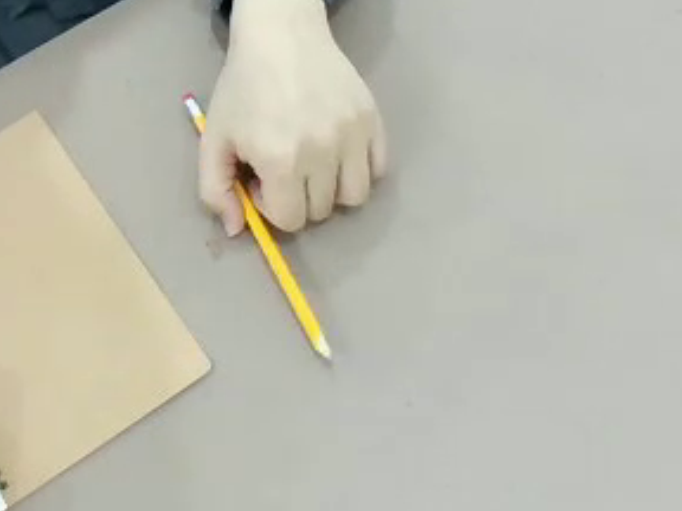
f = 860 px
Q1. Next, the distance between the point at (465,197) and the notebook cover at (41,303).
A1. 254 millimetres

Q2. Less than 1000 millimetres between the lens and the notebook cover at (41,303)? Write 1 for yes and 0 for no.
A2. 1

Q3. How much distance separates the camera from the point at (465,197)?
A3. 497 millimetres

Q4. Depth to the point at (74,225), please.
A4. 489 millimetres

